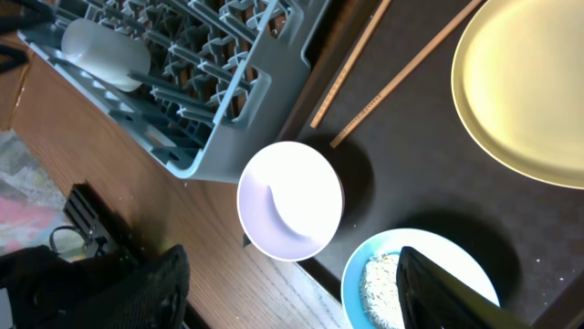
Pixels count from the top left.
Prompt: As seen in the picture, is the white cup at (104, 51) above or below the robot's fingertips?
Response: above

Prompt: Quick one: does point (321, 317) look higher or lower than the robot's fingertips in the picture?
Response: lower

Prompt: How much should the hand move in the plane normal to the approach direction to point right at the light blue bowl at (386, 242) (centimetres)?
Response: right by 9.0cm, down by 11.2cm

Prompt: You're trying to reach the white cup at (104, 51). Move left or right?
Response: left

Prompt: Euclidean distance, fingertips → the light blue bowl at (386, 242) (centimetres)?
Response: 20.8cm

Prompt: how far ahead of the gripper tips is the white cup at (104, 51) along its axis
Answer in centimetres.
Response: 31.8cm

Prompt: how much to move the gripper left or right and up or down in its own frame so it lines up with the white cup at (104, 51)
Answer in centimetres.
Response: left by 23.3cm, up by 4.6cm

